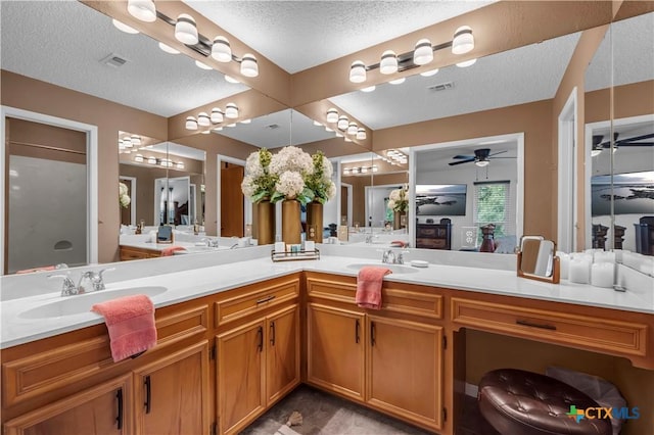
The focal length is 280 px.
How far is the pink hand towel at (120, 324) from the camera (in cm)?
106.7
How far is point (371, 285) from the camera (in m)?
1.707
